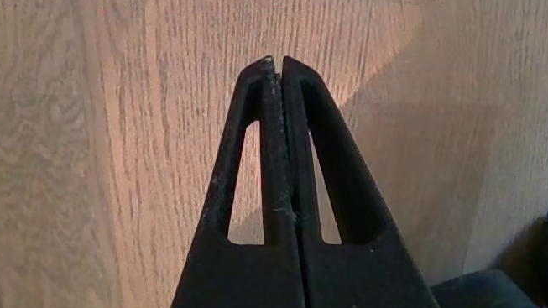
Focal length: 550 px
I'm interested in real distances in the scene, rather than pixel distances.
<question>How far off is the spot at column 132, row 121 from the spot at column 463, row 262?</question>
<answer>37.6 centimeters</answer>
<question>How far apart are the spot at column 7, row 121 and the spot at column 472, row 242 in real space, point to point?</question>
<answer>48.1 centimeters</answer>
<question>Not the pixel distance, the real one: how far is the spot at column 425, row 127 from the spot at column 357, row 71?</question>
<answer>8.9 centimeters</answer>
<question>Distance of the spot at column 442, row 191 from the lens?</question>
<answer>56.2 centimeters</answer>
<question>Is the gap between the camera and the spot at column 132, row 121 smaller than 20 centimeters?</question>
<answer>No</answer>
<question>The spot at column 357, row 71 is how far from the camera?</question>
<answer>49.4 centimeters</answer>
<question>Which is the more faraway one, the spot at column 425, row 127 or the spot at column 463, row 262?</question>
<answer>The spot at column 463, row 262</answer>
